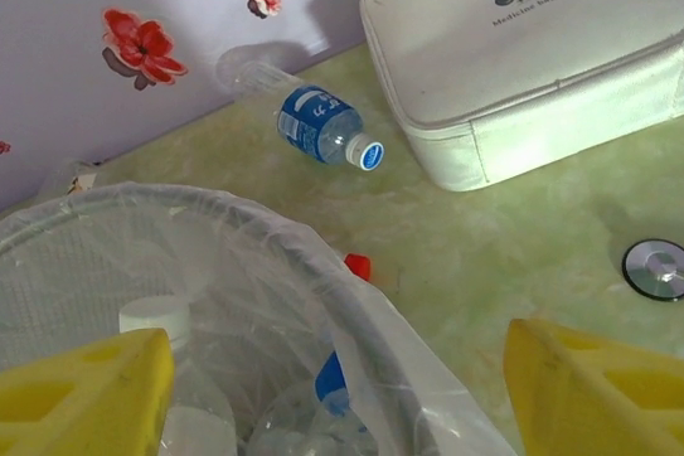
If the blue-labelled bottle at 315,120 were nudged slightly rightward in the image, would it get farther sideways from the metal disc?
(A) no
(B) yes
(A) no

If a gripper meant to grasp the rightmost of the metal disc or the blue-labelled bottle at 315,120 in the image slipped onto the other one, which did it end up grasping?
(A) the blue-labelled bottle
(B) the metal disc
(A) the blue-labelled bottle

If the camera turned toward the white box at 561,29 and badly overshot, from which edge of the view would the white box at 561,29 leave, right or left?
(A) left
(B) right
(A) left

